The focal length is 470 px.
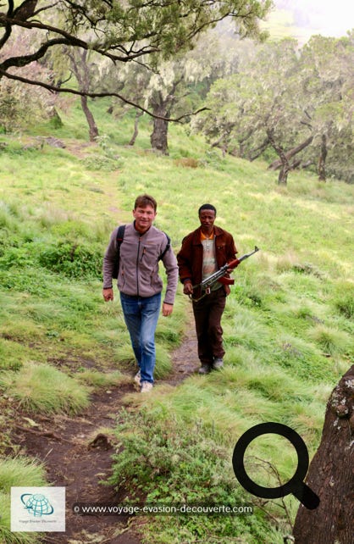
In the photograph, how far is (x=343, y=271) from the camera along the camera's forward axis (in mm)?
12625

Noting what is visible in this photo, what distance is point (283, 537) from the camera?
7.94 ft

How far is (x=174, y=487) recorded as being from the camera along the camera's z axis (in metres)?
2.97

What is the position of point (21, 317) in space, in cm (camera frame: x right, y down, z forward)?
(-212, 62, 638)

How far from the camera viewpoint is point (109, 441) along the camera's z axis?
3.81 meters

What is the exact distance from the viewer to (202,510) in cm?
282

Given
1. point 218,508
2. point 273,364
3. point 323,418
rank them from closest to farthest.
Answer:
1. point 218,508
2. point 323,418
3. point 273,364

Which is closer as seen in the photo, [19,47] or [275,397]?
[275,397]

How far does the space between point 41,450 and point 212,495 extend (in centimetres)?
149

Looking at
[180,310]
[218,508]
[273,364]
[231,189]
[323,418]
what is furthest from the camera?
[231,189]

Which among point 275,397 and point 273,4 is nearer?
point 275,397

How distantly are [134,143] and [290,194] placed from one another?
11.3 metres

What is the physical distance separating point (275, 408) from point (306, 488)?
280 cm

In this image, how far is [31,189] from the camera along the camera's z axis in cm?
1510

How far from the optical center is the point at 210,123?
1220 inches

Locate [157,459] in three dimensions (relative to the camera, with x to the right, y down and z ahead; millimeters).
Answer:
(-134, 1264, 3148)

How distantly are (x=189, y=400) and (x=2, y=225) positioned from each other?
6.79m

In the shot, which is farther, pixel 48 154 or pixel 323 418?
pixel 48 154

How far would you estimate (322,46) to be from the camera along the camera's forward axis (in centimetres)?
2939

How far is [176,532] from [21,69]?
846 inches

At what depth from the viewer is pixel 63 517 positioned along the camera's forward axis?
2.83 metres

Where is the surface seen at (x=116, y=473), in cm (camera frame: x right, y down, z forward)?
(-41, 137, 319)

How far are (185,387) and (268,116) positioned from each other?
1004 inches
